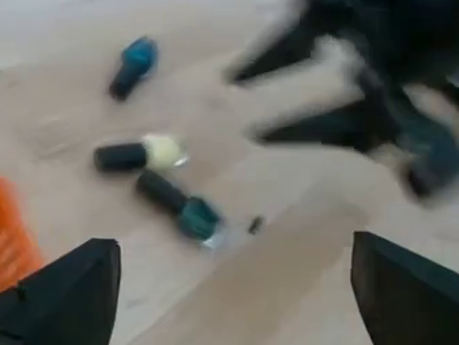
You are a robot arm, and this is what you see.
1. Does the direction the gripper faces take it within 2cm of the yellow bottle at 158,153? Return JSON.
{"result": false}
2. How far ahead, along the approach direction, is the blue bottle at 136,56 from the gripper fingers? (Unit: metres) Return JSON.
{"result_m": 0.24}
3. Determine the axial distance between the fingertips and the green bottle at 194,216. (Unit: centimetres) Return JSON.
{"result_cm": 14}
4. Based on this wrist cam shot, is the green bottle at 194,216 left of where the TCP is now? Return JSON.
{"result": true}
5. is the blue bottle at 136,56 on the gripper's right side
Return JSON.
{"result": false}
